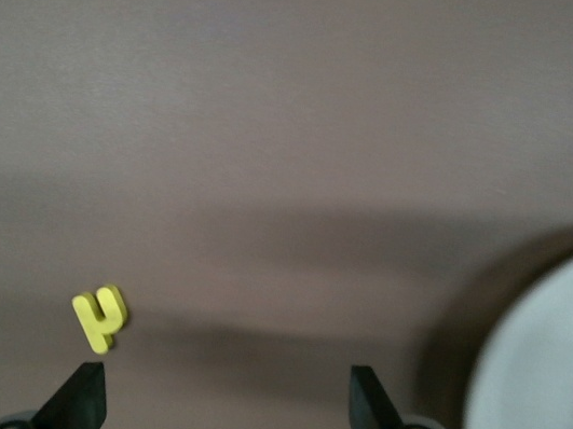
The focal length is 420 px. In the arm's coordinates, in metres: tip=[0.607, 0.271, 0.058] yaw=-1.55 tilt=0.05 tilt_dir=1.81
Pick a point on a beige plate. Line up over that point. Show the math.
Beige plate: at (543, 372)
Going straight down, the gripper lands at: (243, 319)
Error right in the picture ≈ 0.156 m
Error up in the picture ≈ -0.027 m
Picture right, in the arm's axes = (cos(yaw), sin(yaw)) = (cos(-1.55), sin(-1.55)) = (0.021, -1.000)
Picture up, in the arm's axes = (-sin(yaw), cos(yaw)) = (1.000, 0.021)
Move = error right × picture right + error up × picture up = 0.156 × (0.021, -1.000) + (-0.027) × (1.000, 0.021) = (-0.024, -0.157) m
New position = tip + move = (0.607, 0.271) + (-0.024, -0.157) = (0.583, 0.114) m
Length of the move = √((-0.024)² + (-0.157)²) = 0.159 m
Lined up already (within 0.02 m)? 0.159 ≥ 0.02, so no
